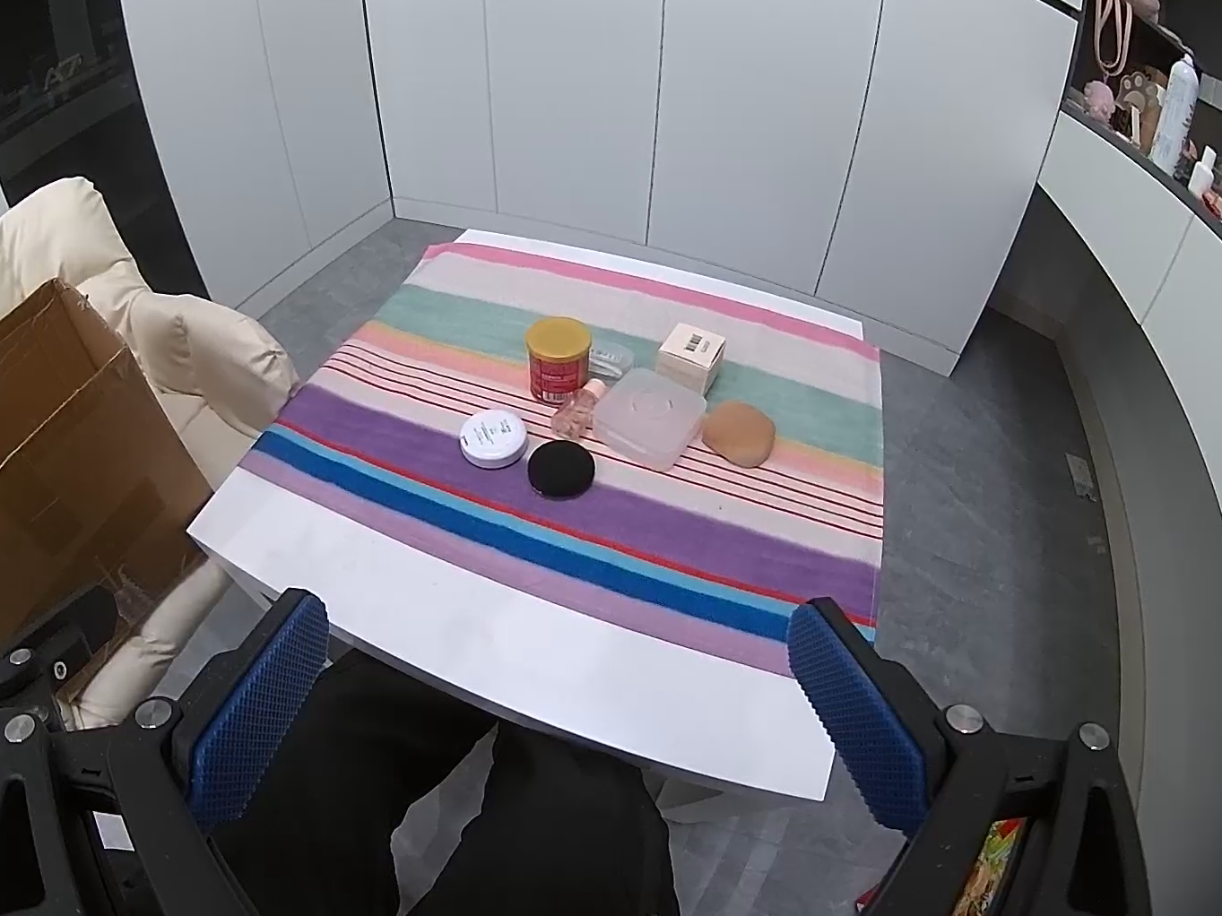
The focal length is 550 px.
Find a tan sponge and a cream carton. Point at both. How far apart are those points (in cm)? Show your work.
Tan sponge: pixel (739, 433), depth ≈ 45.9 cm
Cream carton: pixel (691, 358), depth ≈ 47.6 cm
Gap across the image ≈ 7.7 cm
Depth gap = 47.6 - 45.9 = 1.7 cm
Straight-line distance = sqrt(gap across the image^2 + depth gap^2) = sqrt(7.7^2 + 1.7^2) = 7.9 cm
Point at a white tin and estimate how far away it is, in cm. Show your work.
Pixel: (492, 437)
Opposite edges: (459, 439), (528, 439)
Apparent span = 528 - 459 = 69 px
Actual span ≈ 5.7 cm
Depth = focal length * actual span / apparent span = 550 * 5.7 / 69 = 45.4 cm
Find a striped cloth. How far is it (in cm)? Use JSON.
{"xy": [730, 537], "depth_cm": 40.5}
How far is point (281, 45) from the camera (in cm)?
102.9
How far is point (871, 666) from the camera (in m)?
0.08
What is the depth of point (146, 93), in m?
0.78
